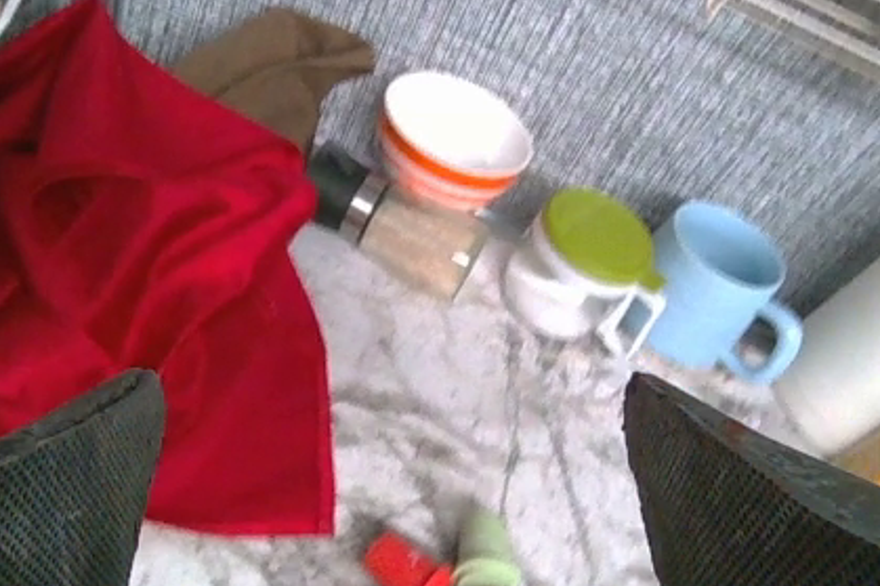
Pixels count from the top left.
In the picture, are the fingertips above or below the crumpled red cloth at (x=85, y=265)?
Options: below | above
below
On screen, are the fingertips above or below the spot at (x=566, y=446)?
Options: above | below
above
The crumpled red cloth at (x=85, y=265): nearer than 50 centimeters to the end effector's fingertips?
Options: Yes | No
Yes
